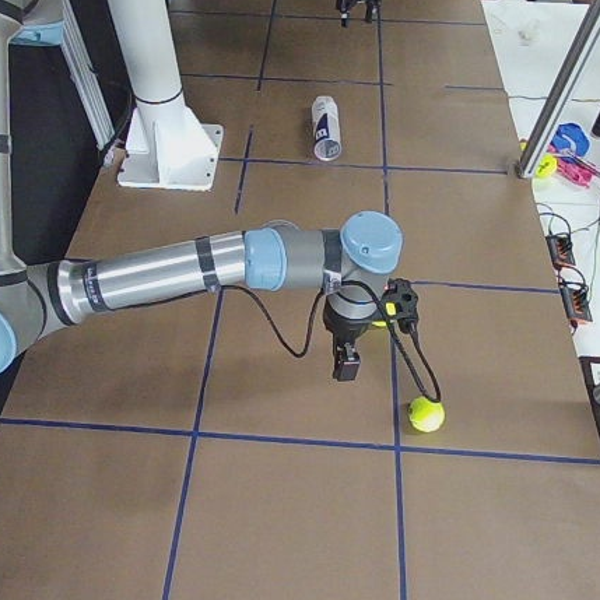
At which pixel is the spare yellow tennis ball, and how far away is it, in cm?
(546, 167), 155.3 cm
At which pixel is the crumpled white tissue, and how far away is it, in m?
(519, 21), 2.103 m
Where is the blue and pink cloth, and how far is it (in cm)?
(572, 137), 167.6 cm
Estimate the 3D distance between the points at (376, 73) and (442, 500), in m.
1.350
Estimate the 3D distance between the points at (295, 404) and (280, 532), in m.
0.241
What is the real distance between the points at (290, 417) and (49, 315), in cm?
51.4
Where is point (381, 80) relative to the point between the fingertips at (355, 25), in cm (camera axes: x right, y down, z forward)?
11.1, 6.2, 23.0
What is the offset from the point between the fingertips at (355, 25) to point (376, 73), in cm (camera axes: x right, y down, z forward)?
10.0, 3.1, 25.0
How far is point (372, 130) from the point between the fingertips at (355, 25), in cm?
29.2
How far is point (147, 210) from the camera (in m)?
1.365
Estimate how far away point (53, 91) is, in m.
1.322
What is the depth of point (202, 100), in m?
1.638
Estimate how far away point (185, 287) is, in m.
0.752
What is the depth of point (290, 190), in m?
1.406
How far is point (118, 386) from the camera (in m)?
1.078
